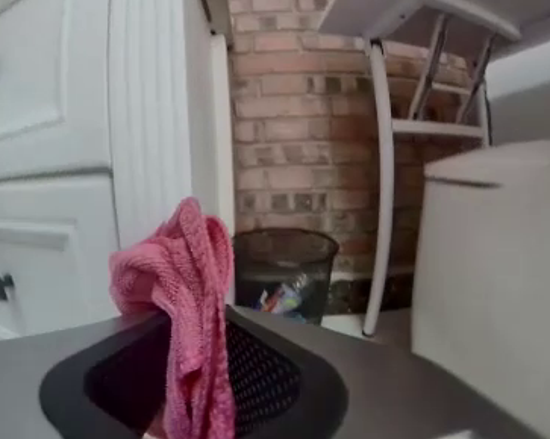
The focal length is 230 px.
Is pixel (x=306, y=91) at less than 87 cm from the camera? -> yes
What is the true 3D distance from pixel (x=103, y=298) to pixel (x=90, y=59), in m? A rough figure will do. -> 0.17 m
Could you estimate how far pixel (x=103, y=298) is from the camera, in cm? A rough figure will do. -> 13 cm
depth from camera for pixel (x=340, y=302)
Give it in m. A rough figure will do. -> 0.72 m
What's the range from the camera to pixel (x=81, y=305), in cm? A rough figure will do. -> 13 cm
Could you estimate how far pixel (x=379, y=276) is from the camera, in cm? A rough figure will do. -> 58 cm
